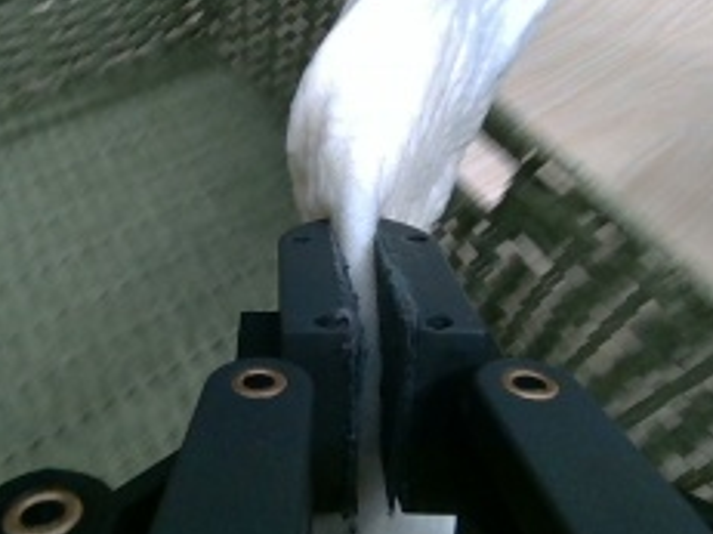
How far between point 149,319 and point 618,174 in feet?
0.920

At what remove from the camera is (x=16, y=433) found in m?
0.264

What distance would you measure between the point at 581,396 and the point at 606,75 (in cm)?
43.5

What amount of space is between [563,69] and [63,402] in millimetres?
369

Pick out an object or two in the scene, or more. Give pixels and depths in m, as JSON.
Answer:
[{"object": "cloth", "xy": [427, 50], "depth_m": 0.122}]

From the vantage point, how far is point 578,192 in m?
0.234

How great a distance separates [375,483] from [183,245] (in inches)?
9.90

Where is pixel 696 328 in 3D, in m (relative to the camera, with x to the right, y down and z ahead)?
(0.106, 0.019, 0.221)

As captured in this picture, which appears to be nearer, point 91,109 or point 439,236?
point 439,236

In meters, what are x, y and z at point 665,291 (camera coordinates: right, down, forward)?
(0.098, 0.008, 0.224)

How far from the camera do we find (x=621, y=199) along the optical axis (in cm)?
39.6

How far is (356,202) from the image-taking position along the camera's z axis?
0.102 m

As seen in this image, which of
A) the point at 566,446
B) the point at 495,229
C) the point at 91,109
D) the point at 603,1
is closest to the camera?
the point at 566,446

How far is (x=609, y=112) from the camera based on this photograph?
0.437m

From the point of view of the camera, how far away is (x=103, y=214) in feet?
1.072

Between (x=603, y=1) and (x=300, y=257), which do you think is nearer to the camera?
(x=300, y=257)

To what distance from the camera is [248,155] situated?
36.2 centimetres

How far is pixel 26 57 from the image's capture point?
345mm
